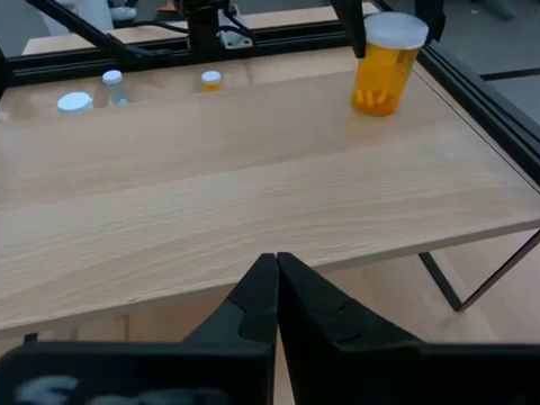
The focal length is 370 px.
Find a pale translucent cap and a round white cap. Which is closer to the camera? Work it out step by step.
Pale translucent cap: pixel (396, 32), depth ≈ 24.7 cm
Round white cap: pixel (75, 100), depth ≈ 44.0 cm
Depths: 24.7 < 44.0
Closer to the camera: pale translucent cap
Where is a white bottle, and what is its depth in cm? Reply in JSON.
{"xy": [114, 74], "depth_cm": 52.3}
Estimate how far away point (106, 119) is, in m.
0.305
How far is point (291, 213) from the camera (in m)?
0.231
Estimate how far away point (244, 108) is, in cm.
30.7
